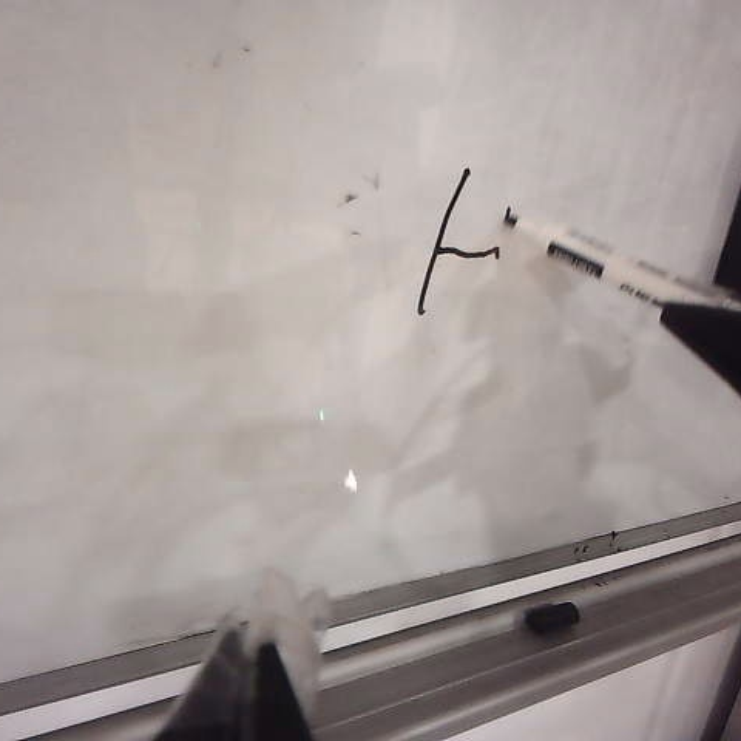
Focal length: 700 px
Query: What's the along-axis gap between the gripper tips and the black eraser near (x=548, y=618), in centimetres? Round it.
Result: 27 cm
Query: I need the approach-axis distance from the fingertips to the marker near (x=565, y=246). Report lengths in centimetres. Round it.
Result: 26 cm
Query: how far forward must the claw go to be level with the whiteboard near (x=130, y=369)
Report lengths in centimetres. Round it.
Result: 19 cm
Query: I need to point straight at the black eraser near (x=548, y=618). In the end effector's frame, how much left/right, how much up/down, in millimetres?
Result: right by 164 mm / down by 293 mm
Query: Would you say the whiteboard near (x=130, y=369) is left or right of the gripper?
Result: left
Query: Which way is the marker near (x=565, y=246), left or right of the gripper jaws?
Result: right
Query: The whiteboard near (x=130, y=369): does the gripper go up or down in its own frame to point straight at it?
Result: down
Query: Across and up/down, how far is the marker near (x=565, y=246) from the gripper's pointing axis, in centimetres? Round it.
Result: right by 13 cm / down by 3 cm
